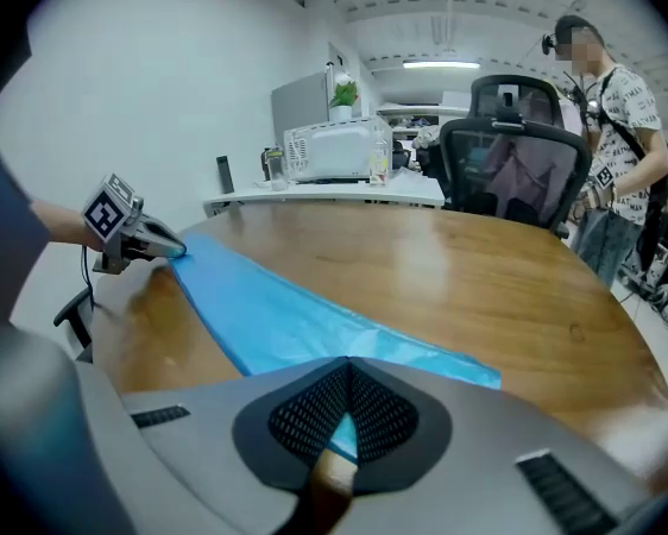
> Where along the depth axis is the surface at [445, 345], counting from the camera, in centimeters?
I'd say 11.1 cm.
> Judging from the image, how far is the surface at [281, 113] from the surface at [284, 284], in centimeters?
Best guess: 149.4 cm.
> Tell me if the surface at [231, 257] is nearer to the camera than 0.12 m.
No
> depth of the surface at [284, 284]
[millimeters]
About 184 mm.
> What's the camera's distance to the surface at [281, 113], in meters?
Estimated at 1.065 m.
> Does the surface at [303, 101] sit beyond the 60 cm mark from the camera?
Yes
